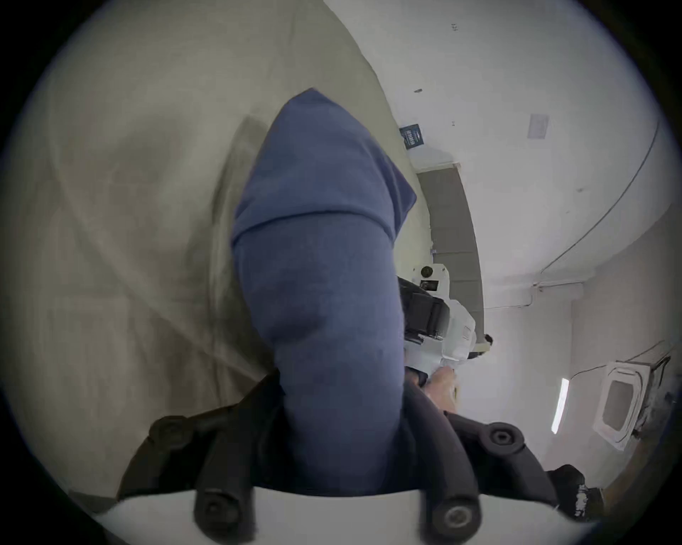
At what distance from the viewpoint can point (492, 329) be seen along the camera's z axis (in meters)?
4.306

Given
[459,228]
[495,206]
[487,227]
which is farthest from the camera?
[487,227]

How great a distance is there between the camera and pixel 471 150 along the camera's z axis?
1.015 meters

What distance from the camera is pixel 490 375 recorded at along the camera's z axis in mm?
3791

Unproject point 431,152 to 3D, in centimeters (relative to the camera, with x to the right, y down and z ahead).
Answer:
(60.9, -81.8, 112.1)

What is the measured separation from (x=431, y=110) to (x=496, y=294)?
209.32 inches

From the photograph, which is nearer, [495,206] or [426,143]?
[426,143]

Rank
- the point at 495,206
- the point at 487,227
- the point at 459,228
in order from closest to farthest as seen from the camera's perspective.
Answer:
the point at 459,228
the point at 495,206
the point at 487,227

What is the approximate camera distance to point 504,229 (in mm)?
1863

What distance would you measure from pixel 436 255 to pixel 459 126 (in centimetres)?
83.2

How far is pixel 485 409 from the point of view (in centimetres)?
339.3

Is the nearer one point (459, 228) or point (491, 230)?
point (459, 228)

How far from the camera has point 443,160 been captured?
1162mm

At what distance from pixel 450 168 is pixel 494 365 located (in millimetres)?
5229

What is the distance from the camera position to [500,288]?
14.106ft

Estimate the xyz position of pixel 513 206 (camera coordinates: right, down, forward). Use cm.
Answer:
(171.8, -66.5, 145.2)

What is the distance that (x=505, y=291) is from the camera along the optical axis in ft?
13.855

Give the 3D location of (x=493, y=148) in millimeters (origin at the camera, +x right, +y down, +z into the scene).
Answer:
(1037, -850, 938)

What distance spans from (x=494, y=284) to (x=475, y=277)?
4561 mm

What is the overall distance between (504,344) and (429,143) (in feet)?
17.800

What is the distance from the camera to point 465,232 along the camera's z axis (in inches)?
39.13

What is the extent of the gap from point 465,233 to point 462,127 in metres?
0.670
